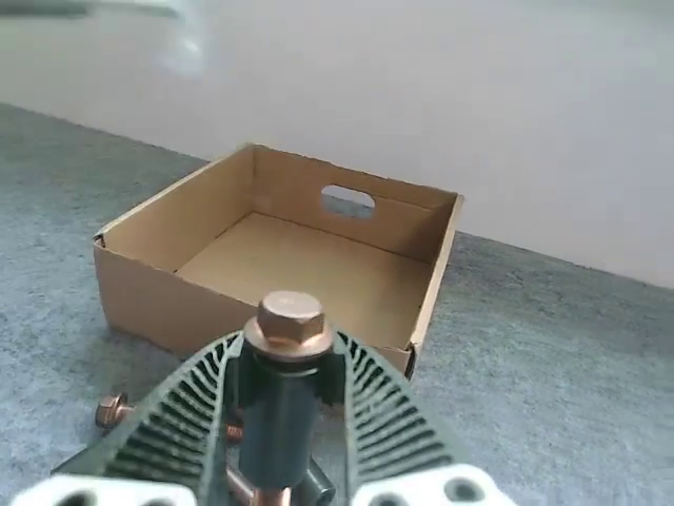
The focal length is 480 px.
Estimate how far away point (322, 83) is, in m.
0.425
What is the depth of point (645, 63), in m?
0.338
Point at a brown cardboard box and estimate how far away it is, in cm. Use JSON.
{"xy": [244, 229], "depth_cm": 41.1}
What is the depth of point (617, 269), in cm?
41.2
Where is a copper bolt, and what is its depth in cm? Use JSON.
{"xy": [289, 331], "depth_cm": 10.5}
